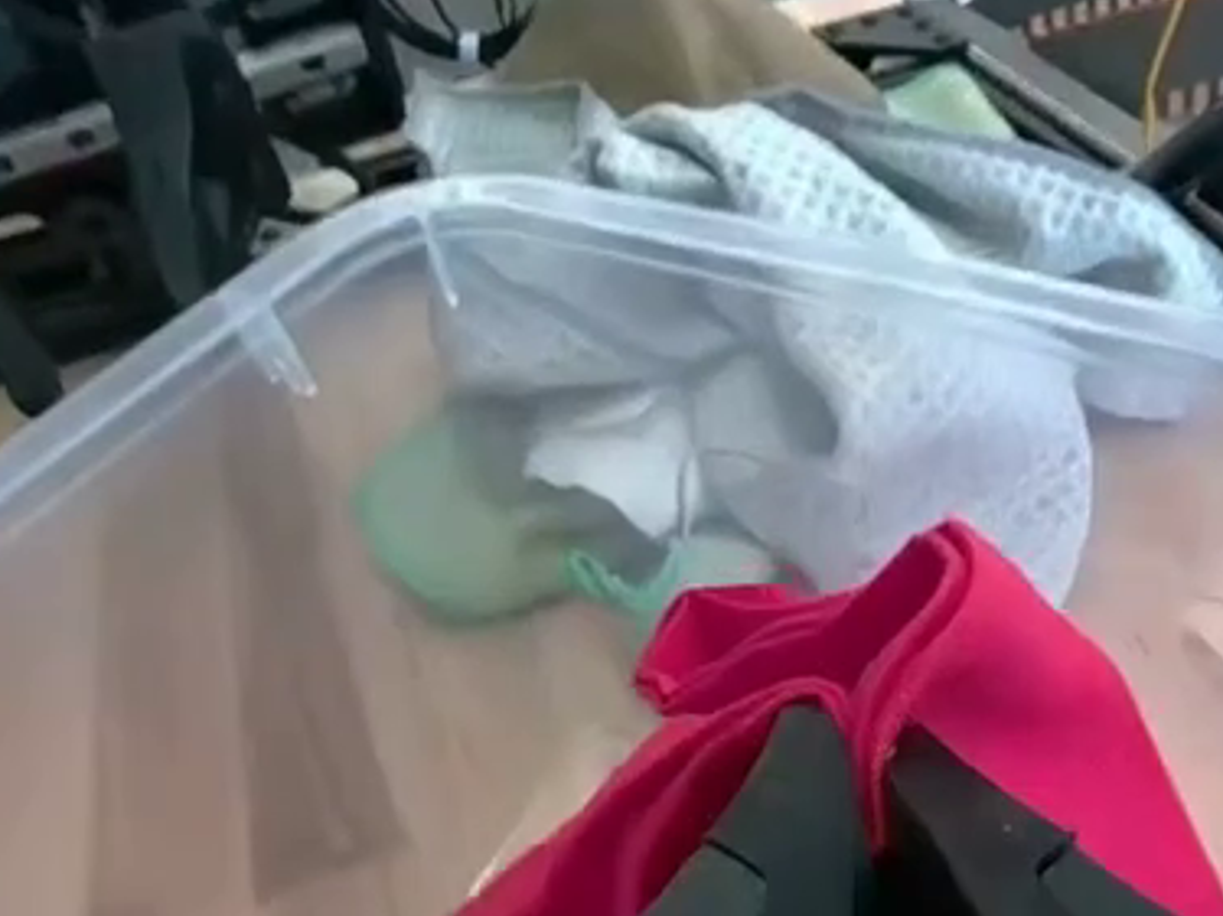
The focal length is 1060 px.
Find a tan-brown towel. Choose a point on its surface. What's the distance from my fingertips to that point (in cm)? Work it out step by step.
Where the fingertips would meet: at (853, 760), depth ~ 10.9 cm
Tan-brown towel: at (663, 44), depth ~ 35.5 cm
Ahead = object depth - fingertip depth = 35.5 - 10.9 = 24.6 cm
Right of the fingertips ~ -4.0 cm
Down from the fingertips ~ -20.1 cm
Distance = sqrt(ahead**2 + right**2 + down**2) = sqrt(24.6**2 + (-4.0)**2 + (-20.1)**2) = 32.0 cm
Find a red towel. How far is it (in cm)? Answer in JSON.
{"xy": [940, 650], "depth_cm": 11.0}
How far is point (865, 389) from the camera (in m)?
0.278
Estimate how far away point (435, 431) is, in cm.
33.9
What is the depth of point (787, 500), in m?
0.287
